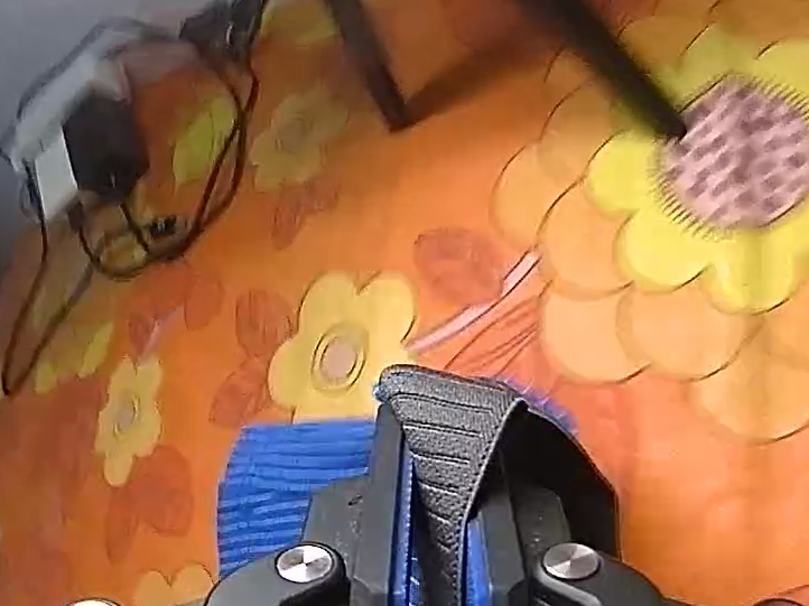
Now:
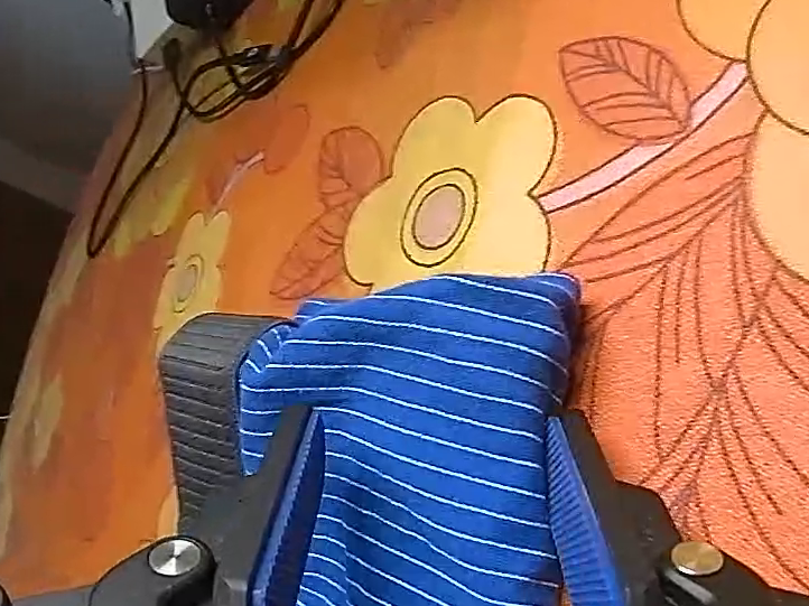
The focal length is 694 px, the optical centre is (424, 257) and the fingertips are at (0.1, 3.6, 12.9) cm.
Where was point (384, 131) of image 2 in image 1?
[288, 296]
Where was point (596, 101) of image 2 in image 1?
[441, 276]
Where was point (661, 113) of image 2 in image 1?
[484, 284]
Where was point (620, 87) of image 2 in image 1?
[456, 266]
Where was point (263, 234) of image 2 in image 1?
[195, 376]
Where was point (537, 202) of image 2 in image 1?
[407, 347]
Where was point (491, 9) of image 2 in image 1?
[362, 205]
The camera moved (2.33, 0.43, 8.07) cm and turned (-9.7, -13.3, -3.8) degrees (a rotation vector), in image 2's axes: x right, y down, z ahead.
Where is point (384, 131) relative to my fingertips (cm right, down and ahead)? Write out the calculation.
Same point in image 1: (288, 296)
Lens distortion: small
Corrected for the turn = (288, 296) rotated by (9.7, 13.3, 3.8) degrees = (452, 174)
Shift in x = 452 - 384 = 68 px
Pixels from centre = 452 - 424 = 28 px
Depth = (focal length * move right - pixels from centre * move ahead) / shift = (694 * 2.33 - 28 * 8.07) / 68 = (1617.02 - 225.96) / 68 = 1391.06 / 68 = 20.5 cm
Right of the camera = (x - centre x) * depth / focal length = (384 - 424) * 20.5 / 694 = -1.2 cm
Down from the camera = (y - centre y) * depth / focal length = (131 - 257) * 20.5 / 694 = -3.7 cm
From the fingertips = (right, down, depth) - fingertips = (-1.2, -3.7, 20.5) - (0.1, 3.6, 12.9) = (-1.3, -7.3, 7.6) cm
Between the fingers? no
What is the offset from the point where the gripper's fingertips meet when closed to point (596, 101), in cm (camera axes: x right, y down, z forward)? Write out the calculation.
Same point in image 1: (441, 276)
Lens distortion: too large to triangulate
Depth: about 15.3 cm
Right of the camera: about 3.9 cm
Down from the camera: about -3.6 cm
From the fingertips = (right, down, depth) - fingertips = (3.9, -3.6, 15.3) - (0.1, 3.6, 12.9) = (3.8, -7.2, 2.4) cm
Between the fingers? no
